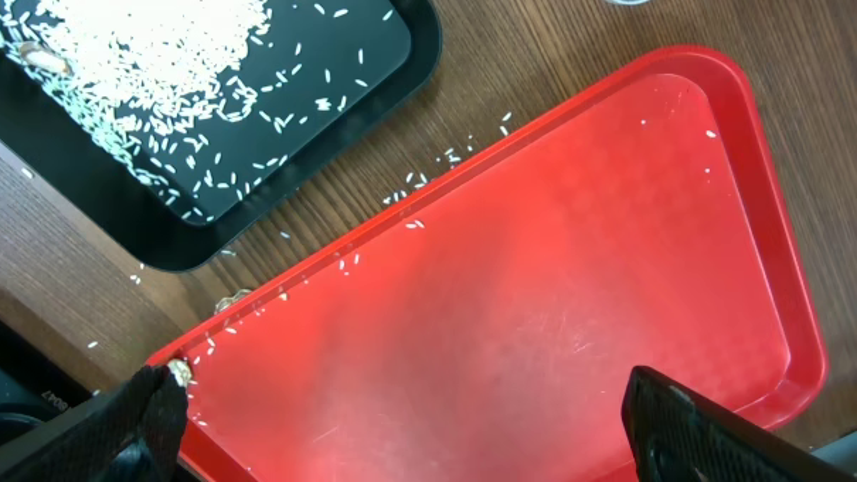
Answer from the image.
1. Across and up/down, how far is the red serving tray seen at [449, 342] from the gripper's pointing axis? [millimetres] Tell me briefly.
Shift 30 millimetres to the right and 130 millimetres down.
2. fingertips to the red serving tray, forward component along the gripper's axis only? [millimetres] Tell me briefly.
Around 169 millimetres forward.
